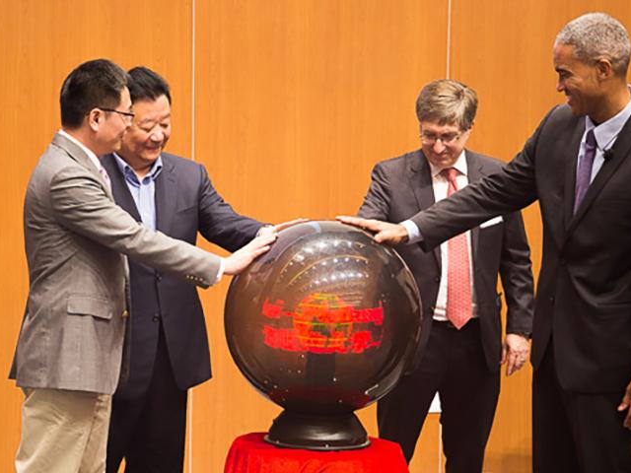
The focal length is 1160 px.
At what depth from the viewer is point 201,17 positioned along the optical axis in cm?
531

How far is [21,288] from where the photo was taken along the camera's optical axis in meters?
5.11

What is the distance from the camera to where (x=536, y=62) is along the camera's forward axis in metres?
5.88

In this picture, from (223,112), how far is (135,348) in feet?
7.01

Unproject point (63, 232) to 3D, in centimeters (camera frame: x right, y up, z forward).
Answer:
(-67, 1, 313)

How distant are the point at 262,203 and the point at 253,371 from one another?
9.20 ft

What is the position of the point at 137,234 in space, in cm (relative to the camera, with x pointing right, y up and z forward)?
(-47, 1, 311)

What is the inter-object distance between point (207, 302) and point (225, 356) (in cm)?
27

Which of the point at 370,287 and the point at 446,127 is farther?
the point at 446,127

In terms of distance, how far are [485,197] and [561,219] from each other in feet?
1.25

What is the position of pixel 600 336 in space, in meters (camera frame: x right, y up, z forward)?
(0.75, -0.26, 3.02)

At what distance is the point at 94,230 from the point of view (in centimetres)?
308

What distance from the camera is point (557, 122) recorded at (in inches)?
128

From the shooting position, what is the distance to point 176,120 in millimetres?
5303

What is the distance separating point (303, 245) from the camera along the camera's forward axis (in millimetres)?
2677

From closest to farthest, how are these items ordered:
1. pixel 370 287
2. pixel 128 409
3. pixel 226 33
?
pixel 370 287
pixel 128 409
pixel 226 33

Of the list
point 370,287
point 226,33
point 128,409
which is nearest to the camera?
point 370,287

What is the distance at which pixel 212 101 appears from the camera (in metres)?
5.36

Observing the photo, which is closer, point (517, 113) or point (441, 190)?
point (441, 190)

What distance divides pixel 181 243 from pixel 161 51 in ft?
7.40

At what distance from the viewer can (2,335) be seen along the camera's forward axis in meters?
5.10

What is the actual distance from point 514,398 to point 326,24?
2154 millimetres
